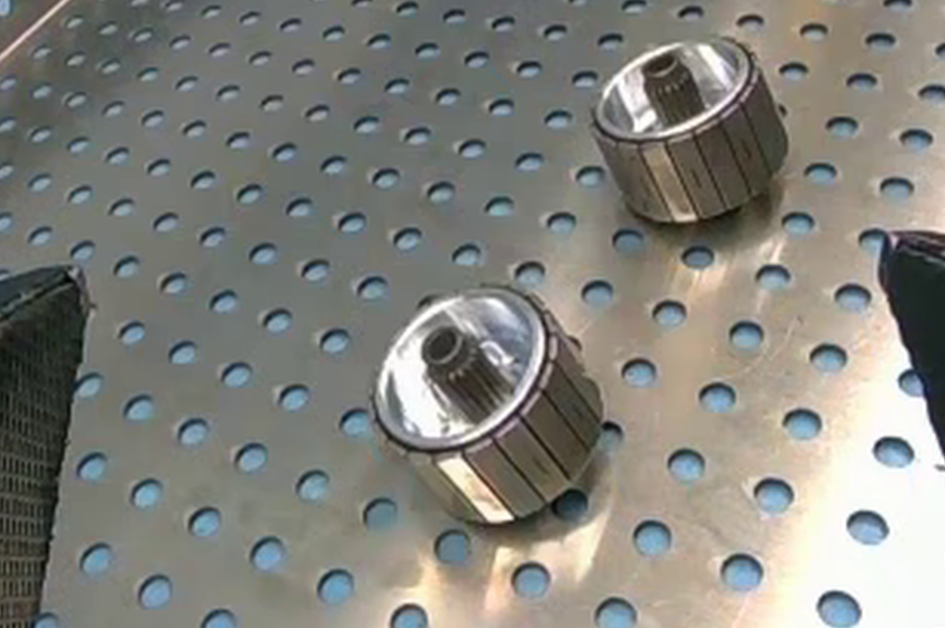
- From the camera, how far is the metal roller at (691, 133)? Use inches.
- 9.6 inches or so.
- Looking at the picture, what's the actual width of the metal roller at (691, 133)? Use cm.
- That'd be about 3.7 centimeters.
